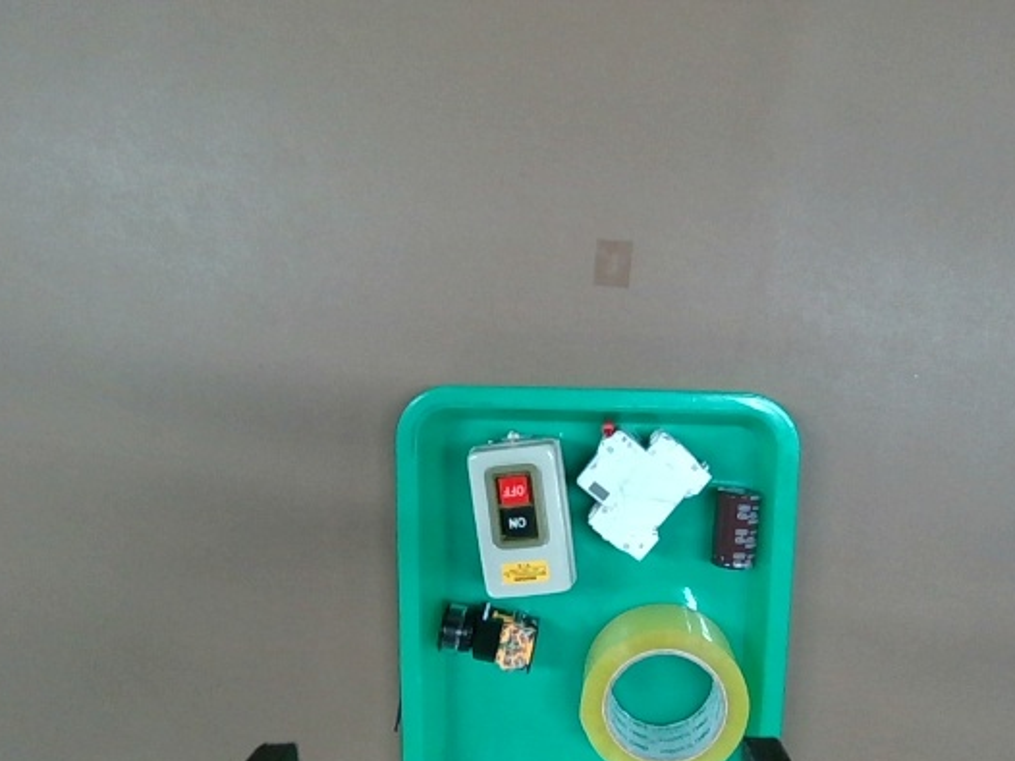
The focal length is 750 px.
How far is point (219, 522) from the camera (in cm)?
53.5
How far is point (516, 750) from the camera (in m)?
0.555
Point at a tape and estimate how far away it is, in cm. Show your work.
Location: (666, 754)
Opposite edges: (583, 694), (747, 694)
Size in the image = 747 - 583 = 164 px
Physical size ≈ 10.8 cm
Depth = focal length × physical size / size in the image = 750 × 10.8 / 164 = 49.4 cm
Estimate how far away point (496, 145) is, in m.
0.481
